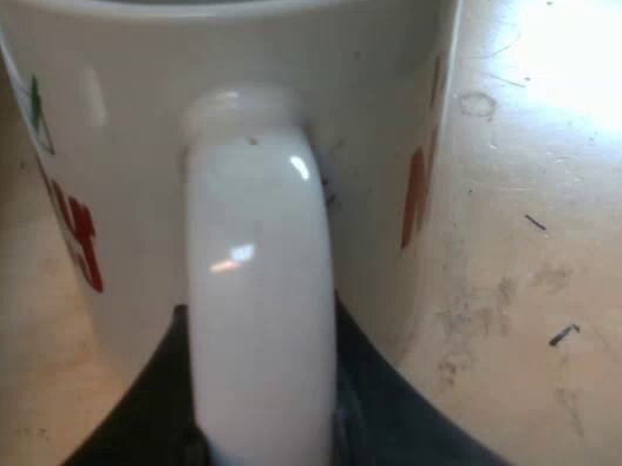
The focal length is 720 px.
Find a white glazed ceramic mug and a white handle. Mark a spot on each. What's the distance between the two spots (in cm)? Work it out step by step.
White glazed ceramic mug: at (227, 52), depth ≈ 10.5 cm
White handle: at (259, 254), depth ≈ 8.4 cm
Gap across the image ≈ 2.8 cm
Depth gap = 10.5 - 8.4 = 2.1 cm
Total distance = √(gap across the image² + depth gap²) = √(2.8² + 2.1²) = 3.5 cm
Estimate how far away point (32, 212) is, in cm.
21.0
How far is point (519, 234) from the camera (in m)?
0.20
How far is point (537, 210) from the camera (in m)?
0.21
